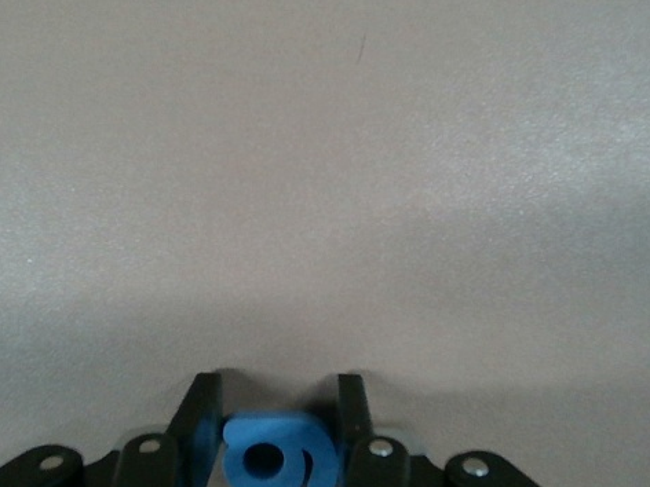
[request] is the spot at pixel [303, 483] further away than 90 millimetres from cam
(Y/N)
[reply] Y
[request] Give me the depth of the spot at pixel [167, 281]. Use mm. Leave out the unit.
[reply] 158
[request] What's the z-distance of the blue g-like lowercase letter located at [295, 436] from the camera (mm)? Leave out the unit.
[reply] 144
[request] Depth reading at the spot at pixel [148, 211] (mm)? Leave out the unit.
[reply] 158
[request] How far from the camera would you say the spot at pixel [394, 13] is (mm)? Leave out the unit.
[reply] 159
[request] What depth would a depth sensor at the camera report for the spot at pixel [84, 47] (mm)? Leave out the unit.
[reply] 160
